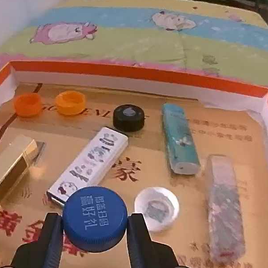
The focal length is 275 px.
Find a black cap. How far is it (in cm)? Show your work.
Position in the image: (130, 117)
Opposite edges: (112, 118), (145, 118)
Span in the image = 145 - 112 = 33 px
True span ≈ 3.0 cm
Distance from the camera = focal length * true span / span in the image = 275 * 3.0 / 33 = 25.0 cm
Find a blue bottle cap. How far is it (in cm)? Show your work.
Position in the image: (95, 217)
Opposite edges: (95, 186), (95, 253)
Span in the image = 253 - 186 = 67 px
True span ≈ 3.0 cm
Distance from the camera = focal length * true span / span in the image = 275 * 3.0 / 67 = 12.3 cm
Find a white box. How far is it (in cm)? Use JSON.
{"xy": [89, 165], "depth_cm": 20.8}
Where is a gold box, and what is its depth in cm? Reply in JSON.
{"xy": [8, 175], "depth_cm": 20.5}
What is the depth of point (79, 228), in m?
0.11
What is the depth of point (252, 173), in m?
0.20
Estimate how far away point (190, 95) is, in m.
0.27
